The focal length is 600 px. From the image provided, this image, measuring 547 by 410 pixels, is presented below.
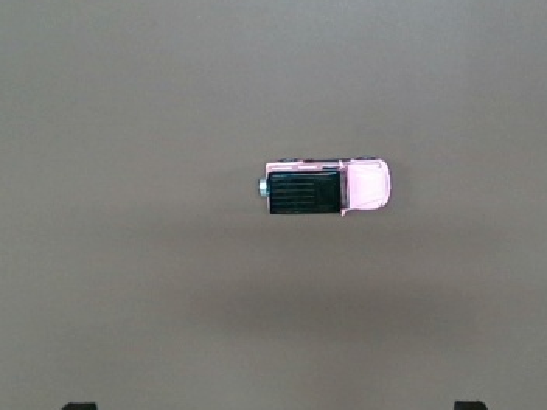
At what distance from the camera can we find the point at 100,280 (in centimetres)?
67.7

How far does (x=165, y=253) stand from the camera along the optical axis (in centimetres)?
66.3

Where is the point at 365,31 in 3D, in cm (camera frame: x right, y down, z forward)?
(9.2, -17.2, 58.8)

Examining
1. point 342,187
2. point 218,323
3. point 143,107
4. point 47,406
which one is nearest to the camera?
point 342,187

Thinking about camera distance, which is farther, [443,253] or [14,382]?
[14,382]

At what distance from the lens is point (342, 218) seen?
635mm

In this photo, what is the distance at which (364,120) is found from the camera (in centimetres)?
60.9

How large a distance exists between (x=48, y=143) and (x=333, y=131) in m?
0.299

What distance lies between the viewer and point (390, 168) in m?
0.617

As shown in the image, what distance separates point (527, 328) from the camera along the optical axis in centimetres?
63.9

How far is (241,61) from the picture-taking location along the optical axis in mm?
608

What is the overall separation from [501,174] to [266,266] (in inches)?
10.43

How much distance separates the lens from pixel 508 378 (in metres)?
0.654

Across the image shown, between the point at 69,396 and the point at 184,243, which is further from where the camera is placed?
the point at 69,396

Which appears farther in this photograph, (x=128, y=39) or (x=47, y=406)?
(x=47, y=406)

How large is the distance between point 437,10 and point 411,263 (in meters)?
0.262

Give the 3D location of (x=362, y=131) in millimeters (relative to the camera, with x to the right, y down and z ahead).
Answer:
(92, -76, 612)

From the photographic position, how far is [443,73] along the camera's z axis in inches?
23.19

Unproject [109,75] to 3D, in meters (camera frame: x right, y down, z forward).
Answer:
(-0.167, -0.134, 0.625)

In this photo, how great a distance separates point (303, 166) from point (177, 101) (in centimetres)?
14.8

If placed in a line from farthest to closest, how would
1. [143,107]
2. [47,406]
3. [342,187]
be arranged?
[47,406] > [143,107] > [342,187]

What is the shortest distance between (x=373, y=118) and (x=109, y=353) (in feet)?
1.290

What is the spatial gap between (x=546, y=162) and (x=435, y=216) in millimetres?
125
